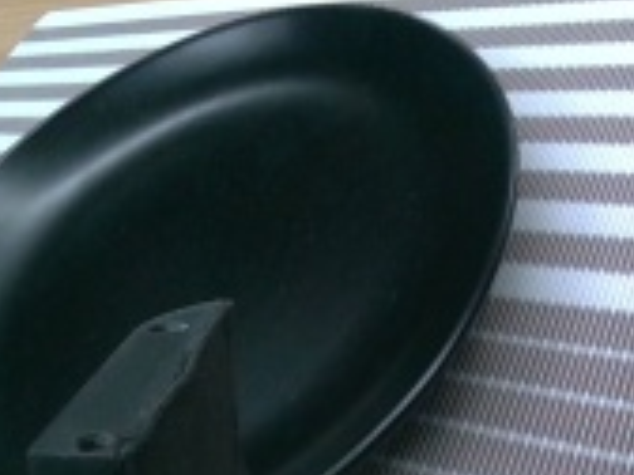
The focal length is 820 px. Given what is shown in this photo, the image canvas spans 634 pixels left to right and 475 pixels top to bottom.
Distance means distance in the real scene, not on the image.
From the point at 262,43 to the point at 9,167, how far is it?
0.333 feet

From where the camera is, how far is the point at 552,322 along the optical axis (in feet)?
0.645

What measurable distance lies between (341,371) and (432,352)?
36 millimetres

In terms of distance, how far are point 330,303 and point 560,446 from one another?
76 millimetres

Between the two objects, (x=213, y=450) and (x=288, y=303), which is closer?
(x=213, y=450)

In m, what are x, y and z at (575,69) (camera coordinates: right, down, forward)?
(0.082, -0.053, 0.255)

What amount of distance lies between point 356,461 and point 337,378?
0.141ft

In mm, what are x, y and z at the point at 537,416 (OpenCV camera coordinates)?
(51, 41, 181)

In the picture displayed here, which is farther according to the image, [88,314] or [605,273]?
[88,314]

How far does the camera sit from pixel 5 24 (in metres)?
0.484

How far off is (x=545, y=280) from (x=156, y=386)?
146 millimetres

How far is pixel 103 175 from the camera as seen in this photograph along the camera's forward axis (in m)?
0.310

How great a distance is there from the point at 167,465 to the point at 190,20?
34.0cm

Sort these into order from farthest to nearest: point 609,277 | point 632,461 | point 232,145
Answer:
point 232,145
point 609,277
point 632,461

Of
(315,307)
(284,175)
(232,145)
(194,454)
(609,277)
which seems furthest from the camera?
(232,145)

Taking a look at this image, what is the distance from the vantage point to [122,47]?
15.89 inches

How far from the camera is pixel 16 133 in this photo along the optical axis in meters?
0.391

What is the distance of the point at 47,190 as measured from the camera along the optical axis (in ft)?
1.016

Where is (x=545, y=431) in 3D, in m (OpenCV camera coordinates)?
(0.052, 0.044, 0.178)

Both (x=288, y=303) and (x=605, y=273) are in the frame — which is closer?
(x=605, y=273)

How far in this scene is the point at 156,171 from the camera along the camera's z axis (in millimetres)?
301

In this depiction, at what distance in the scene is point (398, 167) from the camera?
9.58 inches

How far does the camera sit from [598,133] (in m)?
0.232
